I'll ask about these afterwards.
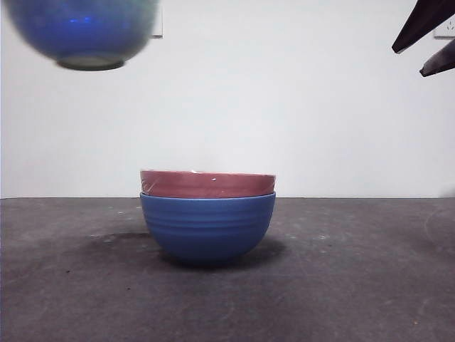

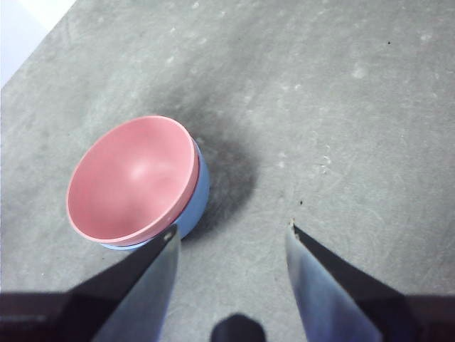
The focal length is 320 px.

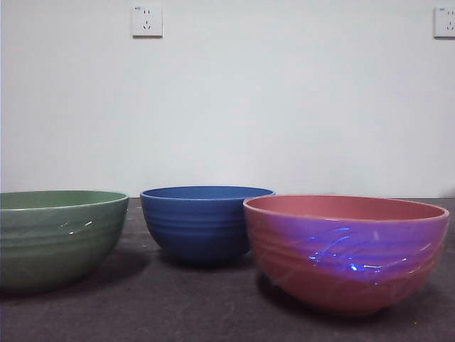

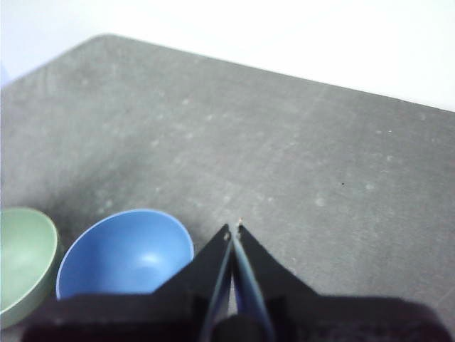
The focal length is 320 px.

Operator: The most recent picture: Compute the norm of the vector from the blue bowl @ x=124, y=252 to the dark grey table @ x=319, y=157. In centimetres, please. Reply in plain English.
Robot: About 35.9 centimetres, straight-line.
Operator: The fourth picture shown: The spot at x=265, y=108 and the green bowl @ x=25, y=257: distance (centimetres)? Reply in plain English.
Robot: Best guess: 49.9 centimetres.
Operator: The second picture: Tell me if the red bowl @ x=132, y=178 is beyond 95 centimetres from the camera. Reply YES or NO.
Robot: NO.
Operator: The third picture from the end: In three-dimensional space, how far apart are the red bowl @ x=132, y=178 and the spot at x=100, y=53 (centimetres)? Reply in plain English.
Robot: ~38.7 centimetres
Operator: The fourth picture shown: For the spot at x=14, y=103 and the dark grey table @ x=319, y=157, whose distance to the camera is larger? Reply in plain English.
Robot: The spot at x=14, y=103 is more distant.
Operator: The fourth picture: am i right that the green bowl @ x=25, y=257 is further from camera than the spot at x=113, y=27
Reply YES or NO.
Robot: NO.
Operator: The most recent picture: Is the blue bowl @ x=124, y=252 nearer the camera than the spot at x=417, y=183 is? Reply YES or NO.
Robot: YES.
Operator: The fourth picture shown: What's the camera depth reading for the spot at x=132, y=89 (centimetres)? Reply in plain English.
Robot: About 75.3 centimetres from the camera.
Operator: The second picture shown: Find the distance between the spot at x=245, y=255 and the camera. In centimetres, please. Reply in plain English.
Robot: Somewhere near 34.6 centimetres.
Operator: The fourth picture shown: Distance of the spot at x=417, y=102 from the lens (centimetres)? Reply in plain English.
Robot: Close to 68.6 centimetres.
